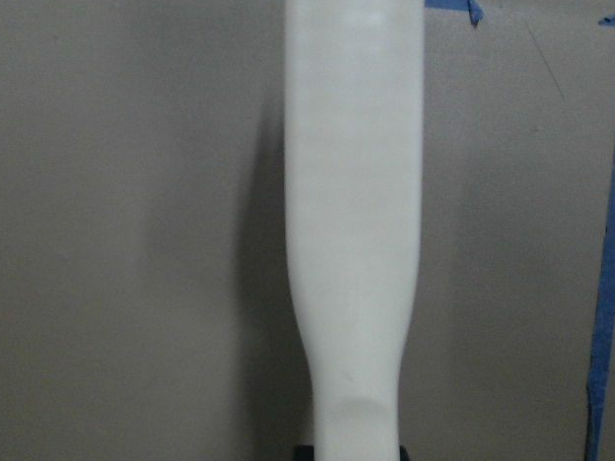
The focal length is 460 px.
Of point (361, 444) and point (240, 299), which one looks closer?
point (361, 444)

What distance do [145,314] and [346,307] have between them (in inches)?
5.73

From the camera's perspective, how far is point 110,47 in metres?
0.256

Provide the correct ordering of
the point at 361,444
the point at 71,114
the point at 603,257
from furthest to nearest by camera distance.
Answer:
the point at 71,114 > the point at 603,257 > the point at 361,444

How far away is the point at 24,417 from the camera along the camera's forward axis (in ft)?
0.827

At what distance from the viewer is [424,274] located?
9.48 inches

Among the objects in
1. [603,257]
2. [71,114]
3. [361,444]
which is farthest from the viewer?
[71,114]

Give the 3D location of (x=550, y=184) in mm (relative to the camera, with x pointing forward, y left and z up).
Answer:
(238, -127, 24)

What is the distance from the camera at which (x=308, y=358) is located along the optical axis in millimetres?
153

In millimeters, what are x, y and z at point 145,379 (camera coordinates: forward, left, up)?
(249, 88, -81)

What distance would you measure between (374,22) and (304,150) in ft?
0.153

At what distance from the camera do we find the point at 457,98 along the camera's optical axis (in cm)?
24.2

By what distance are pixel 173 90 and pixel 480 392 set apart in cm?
23.1

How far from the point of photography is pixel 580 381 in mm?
234

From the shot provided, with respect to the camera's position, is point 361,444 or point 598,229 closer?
point 361,444

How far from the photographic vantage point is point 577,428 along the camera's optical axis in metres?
0.233

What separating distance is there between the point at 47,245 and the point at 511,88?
26.7 centimetres

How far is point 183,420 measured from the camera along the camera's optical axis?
24.6cm

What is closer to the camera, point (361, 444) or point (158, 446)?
point (361, 444)

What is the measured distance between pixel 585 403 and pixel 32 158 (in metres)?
0.326

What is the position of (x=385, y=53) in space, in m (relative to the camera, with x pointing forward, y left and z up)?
(0.147, -0.025, 0.057)

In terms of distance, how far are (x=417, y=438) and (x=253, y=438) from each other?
0.283ft

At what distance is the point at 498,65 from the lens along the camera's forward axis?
0.242 m
